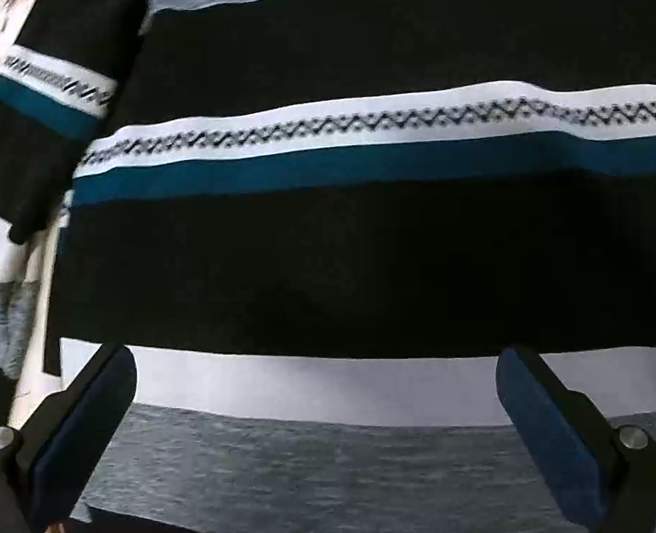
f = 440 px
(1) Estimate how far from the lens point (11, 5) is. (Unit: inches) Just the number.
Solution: 10.7
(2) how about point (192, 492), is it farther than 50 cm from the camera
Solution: nope
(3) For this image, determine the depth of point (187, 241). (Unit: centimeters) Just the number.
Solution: 19.7
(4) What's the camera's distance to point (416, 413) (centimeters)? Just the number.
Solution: 16.9
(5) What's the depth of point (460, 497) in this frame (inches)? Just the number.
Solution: 6.3
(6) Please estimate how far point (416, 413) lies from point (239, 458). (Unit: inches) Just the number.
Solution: 3.3
